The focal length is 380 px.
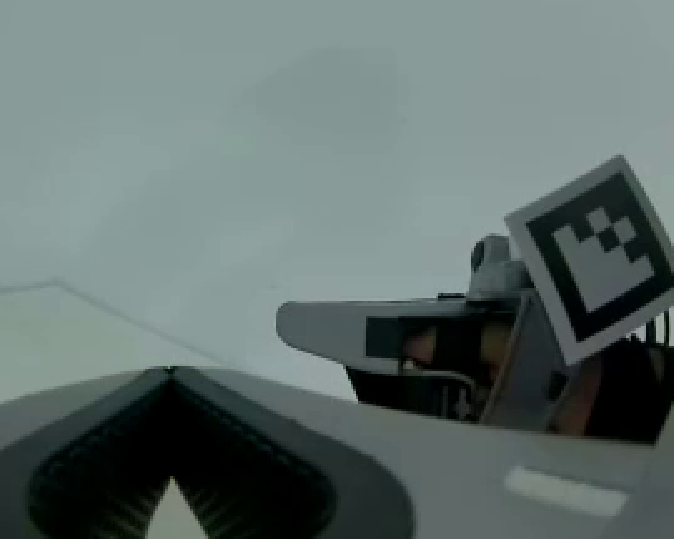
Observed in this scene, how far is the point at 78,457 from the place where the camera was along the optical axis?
0.212ft

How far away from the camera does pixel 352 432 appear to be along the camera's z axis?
8.7 centimetres

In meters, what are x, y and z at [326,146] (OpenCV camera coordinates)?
(-0.009, -0.200, 0.619)

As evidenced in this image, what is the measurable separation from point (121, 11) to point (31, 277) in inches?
22.15

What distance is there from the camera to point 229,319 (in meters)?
0.64

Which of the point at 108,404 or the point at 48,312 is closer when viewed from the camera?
the point at 108,404

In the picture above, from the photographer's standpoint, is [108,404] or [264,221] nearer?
[108,404]

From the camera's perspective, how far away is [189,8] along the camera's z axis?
0.59 m

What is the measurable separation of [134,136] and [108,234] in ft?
0.66

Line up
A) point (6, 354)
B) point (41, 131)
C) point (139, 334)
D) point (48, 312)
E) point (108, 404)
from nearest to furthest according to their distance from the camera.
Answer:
1. point (108, 404)
2. point (6, 354)
3. point (41, 131)
4. point (48, 312)
5. point (139, 334)

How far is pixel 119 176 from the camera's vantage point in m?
0.62

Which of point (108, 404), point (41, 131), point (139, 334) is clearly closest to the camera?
point (108, 404)

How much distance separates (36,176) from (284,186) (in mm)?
429

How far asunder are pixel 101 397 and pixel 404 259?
0.58 m

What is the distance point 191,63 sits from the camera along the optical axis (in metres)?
0.60

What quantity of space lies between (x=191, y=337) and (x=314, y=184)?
34.2 centimetres

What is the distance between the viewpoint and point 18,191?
444 mm

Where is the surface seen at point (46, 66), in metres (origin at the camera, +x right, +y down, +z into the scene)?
(-0.432, -0.314, 0.408)

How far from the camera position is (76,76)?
0.48 meters

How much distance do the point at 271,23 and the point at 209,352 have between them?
23.94 inches

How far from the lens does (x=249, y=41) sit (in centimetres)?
60.0

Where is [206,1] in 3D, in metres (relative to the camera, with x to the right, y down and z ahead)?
(-0.216, -0.520, 0.590)

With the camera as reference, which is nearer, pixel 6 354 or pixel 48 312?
pixel 6 354
